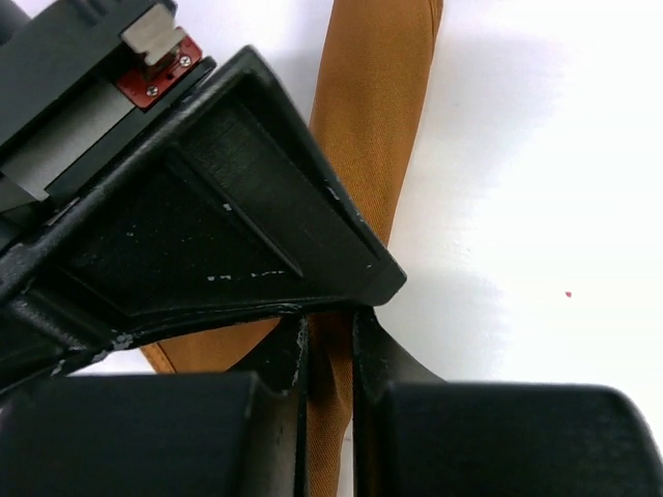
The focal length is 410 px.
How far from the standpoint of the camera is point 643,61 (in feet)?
0.44

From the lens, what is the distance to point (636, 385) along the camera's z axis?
0.423ft

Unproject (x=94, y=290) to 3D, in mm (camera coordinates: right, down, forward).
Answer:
(-50, 8, 83)

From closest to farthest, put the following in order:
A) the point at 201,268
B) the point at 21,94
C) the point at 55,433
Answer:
the point at 55,433 < the point at 21,94 < the point at 201,268

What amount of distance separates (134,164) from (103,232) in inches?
0.61

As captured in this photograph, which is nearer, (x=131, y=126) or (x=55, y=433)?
(x=55, y=433)

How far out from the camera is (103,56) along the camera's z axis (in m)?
0.07

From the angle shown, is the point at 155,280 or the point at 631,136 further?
the point at 631,136

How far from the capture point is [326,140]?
0.464ft

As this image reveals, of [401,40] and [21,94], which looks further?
[401,40]

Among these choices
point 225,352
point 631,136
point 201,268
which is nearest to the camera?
point 201,268

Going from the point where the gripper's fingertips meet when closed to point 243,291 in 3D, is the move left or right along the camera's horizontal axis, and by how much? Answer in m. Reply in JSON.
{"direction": "left", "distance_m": 0.021}

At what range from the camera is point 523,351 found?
0.14 meters

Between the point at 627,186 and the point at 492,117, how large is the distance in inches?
1.97

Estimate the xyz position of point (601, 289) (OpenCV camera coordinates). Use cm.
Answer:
(8.8, 1.3, 13.3)

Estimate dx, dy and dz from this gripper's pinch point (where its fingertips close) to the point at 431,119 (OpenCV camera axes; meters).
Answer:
(0.037, -0.068, 0.005)

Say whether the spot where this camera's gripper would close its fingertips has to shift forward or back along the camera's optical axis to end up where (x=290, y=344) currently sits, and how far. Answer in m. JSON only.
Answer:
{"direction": "back", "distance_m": 0.051}

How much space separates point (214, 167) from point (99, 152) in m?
0.02

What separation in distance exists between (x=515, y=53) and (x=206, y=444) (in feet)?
0.53

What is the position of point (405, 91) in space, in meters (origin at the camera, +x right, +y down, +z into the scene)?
(0.024, -0.055, 0.139)

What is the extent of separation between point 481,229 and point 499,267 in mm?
15

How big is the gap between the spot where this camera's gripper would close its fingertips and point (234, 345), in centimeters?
5.5

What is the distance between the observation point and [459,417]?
0.03 m

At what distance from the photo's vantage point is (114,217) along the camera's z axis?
0.260ft

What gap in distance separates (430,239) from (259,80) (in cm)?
9.4

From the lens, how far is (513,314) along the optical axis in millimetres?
141

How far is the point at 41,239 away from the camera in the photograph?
7.3 centimetres
